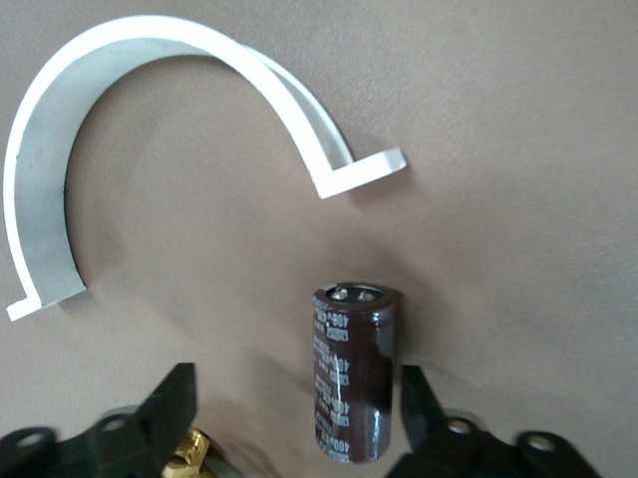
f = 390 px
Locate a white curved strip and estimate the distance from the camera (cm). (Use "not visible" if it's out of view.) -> (x=151, y=56), 16 centimeters
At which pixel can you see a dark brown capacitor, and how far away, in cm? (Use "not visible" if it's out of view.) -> (x=354, y=373), 13 centimeters
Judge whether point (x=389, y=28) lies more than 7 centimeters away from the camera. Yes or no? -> yes
